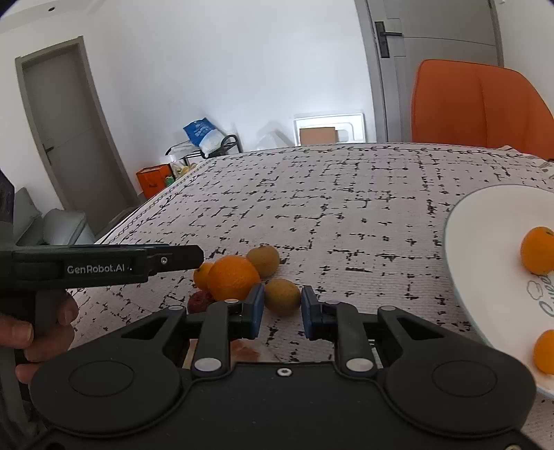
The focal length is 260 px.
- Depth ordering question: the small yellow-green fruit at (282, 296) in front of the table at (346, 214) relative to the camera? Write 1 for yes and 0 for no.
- 1
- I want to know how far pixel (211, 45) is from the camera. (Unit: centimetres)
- 144.6 centimetres.
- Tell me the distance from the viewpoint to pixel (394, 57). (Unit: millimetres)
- 1150 millimetres.
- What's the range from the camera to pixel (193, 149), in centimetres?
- 181.6 centimetres.
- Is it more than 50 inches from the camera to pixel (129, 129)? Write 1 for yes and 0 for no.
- 1
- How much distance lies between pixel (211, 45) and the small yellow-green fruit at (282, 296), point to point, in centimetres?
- 194.4 centimetres.
